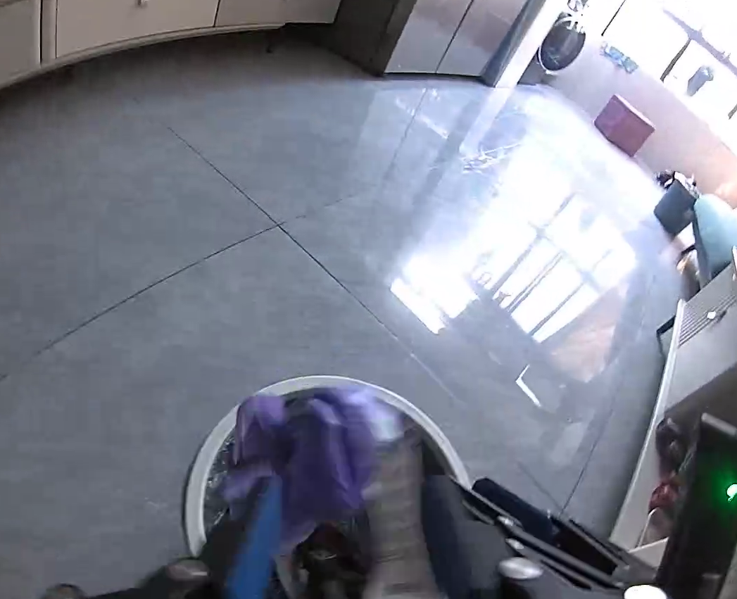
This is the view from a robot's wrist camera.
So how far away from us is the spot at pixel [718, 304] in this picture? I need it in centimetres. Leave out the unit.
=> 89
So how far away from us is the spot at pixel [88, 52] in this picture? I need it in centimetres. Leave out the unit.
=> 95
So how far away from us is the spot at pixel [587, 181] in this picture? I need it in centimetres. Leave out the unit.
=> 188
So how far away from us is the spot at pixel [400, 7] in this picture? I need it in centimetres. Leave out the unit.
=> 142
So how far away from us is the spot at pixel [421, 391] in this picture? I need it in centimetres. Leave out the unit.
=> 75
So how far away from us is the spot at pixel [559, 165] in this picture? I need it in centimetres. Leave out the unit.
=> 183
